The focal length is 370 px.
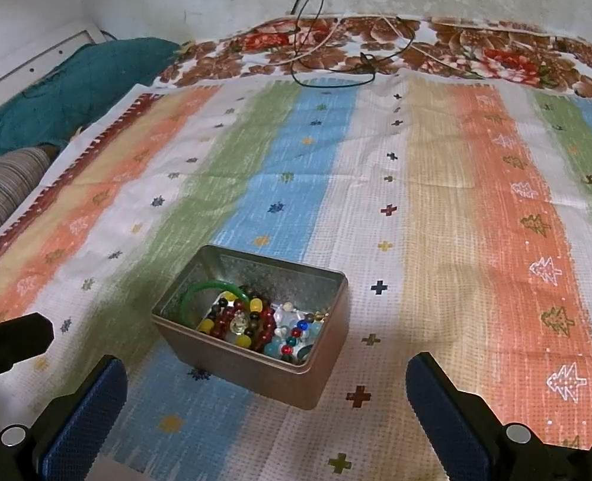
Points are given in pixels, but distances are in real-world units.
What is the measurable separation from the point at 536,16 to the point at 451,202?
846 millimetres

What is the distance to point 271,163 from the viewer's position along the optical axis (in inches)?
21.27

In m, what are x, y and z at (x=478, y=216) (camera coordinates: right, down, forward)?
(0.216, -0.031, 0.393)

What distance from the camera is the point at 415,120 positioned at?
57.2 cm

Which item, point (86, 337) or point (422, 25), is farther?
point (422, 25)

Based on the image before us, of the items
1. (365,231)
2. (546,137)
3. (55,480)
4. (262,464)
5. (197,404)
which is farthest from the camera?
(546,137)

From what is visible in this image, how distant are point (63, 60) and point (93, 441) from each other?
1369 millimetres

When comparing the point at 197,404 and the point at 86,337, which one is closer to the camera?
the point at 197,404

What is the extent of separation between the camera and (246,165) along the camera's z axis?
54.8 centimetres

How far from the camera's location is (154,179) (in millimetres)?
560

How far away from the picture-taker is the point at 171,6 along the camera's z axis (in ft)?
3.314

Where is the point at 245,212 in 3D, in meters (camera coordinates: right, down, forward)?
(-0.064, -0.036, 0.465)

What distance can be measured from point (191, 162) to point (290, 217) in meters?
0.240

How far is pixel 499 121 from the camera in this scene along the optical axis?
557 millimetres

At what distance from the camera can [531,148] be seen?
1.606 feet

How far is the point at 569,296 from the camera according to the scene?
30.0 centimetres

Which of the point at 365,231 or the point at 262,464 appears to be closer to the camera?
the point at 262,464

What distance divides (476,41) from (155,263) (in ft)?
2.983

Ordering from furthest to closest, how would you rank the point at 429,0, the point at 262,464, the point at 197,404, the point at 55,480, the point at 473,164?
the point at 429,0 → the point at 473,164 → the point at 197,404 → the point at 262,464 → the point at 55,480

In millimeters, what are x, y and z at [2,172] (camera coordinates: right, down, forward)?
(-645, -165, 605)

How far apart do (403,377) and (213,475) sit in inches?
6.57

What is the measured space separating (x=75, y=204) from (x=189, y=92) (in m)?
0.440

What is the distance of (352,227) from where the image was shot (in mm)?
412
